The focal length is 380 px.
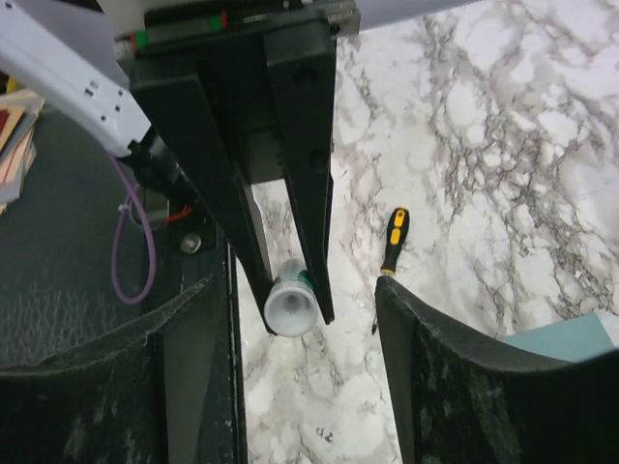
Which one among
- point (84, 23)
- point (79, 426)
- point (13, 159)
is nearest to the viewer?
point (79, 426)

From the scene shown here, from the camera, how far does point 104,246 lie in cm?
56.5

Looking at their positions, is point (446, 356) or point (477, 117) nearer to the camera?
point (446, 356)

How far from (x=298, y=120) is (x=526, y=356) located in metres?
0.095

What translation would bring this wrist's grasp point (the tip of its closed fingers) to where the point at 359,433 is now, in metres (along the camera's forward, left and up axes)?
(0.254, -0.056, -0.194)

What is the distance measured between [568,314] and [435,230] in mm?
168

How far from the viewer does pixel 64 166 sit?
0.649 m

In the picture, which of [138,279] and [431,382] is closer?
[431,382]

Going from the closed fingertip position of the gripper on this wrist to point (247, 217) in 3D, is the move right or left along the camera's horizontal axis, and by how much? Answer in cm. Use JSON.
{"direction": "left", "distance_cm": 2.0}

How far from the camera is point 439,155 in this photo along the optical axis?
51.3cm

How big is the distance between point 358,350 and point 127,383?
0.387 metres

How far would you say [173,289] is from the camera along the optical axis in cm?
51.1

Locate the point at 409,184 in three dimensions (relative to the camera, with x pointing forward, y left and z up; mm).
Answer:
(506, -129, 68)

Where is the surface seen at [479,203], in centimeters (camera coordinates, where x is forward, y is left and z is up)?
(47.5, -21.0, 3.9)

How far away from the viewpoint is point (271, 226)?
1.718ft

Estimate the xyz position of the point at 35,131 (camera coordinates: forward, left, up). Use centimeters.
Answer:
(69.9, 51.8, 19.2)

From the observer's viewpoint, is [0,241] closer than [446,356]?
No

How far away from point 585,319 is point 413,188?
24.3cm

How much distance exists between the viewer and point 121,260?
0.547 m

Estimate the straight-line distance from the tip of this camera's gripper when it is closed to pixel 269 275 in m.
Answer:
0.020

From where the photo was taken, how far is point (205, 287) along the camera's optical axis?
0.435ft

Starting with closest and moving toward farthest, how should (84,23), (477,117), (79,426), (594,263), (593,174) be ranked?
(79,426), (594,263), (593,174), (477,117), (84,23)

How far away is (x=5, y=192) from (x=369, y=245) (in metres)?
0.621

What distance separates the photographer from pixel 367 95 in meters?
0.578

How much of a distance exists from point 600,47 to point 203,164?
640mm

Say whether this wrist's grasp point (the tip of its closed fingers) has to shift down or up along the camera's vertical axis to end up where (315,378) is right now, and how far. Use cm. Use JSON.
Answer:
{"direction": "down", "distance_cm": 14.6}

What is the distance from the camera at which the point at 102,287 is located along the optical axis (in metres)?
0.537
